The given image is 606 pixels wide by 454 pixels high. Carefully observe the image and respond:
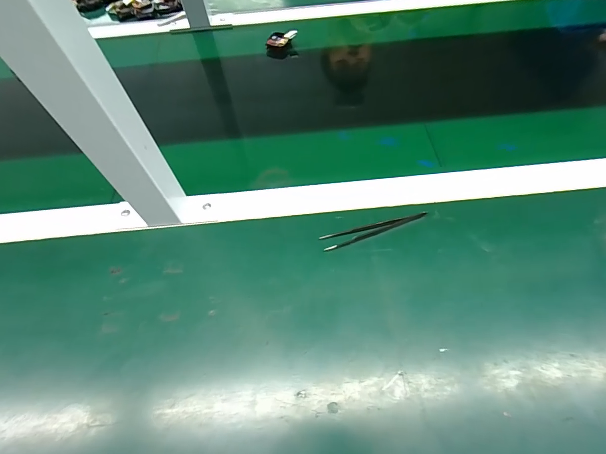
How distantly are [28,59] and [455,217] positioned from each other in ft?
1.253

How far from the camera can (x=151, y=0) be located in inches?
24.77

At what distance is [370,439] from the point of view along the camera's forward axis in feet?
0.813

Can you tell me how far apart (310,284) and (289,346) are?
0.061 metres

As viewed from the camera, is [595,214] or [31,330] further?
[595,214]

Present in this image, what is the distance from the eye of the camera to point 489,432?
0.812ft

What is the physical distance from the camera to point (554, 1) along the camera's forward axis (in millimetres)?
614

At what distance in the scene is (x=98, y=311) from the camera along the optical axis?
1.027ft

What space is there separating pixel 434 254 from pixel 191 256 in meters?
0.256

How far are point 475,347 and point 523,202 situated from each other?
17.7 centimetres

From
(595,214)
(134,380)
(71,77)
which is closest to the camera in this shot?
(71,77)

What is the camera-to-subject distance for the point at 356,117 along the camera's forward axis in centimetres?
121.7

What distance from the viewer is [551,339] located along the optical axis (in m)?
0.281

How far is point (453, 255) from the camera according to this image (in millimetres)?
324

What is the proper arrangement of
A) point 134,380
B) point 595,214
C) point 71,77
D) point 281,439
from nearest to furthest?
point 71,77, point 281,439, point 134,380, point 595,214

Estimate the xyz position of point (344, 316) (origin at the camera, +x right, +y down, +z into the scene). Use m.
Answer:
(0.039, 0.085, 0.301)

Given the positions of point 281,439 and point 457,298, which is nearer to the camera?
point 281,439

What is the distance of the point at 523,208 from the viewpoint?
1.132ft

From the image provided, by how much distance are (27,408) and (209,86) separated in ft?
2.001

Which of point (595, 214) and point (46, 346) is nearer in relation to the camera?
point (46, 346)

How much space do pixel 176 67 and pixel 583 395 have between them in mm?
743

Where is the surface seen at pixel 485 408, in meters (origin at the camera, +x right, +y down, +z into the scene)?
(0.147, 0.146, 0.255)

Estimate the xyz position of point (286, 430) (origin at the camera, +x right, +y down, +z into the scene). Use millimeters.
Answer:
(-13, 162, 252)
